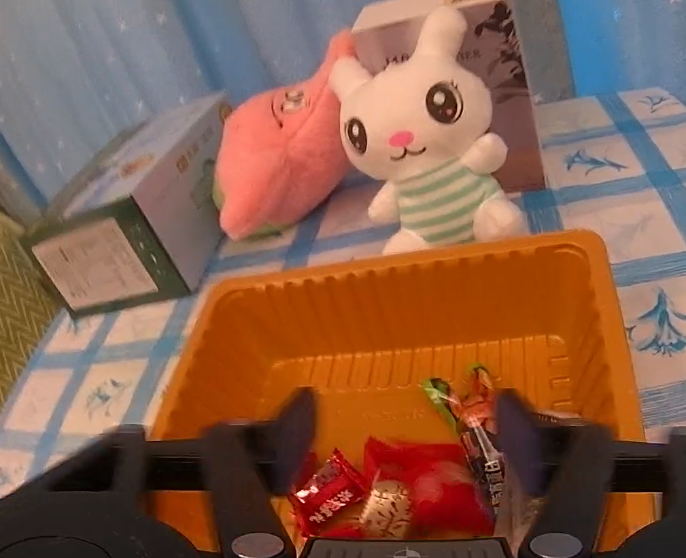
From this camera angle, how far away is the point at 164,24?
0.710 metres

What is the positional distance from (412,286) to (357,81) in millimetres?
181

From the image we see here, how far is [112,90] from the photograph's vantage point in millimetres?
872

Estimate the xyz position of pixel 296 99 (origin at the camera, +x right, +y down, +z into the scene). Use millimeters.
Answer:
(-50, -180, 491)

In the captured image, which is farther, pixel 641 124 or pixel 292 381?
pixel 641 124

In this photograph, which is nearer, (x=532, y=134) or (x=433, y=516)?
(x=433, y=516)

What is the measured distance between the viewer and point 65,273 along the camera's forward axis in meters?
0.530

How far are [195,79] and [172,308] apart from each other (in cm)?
44.6

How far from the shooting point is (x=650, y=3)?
0.461 metres

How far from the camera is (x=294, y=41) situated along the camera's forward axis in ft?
2.247

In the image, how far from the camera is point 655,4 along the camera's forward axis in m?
0.459

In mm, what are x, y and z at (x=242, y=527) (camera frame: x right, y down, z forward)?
(-15, 34, 63)

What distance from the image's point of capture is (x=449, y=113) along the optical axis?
340 mm

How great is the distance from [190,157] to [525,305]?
0.405 m

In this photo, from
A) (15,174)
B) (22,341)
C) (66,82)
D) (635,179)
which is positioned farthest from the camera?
(15,174)

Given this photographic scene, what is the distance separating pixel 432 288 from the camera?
1.050ft

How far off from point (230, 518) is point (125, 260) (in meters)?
0.487

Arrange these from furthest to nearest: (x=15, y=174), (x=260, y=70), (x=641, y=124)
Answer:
(x=15, y=174)
(x=260, y=70)
(x=641, y=124)

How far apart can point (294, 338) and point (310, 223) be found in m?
0.194

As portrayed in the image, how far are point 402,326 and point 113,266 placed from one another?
33.5 cm

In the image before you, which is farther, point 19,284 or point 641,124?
point 19,284

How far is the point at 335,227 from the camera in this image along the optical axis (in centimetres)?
51.8

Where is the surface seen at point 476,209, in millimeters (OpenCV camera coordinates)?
(98, -52, 366)
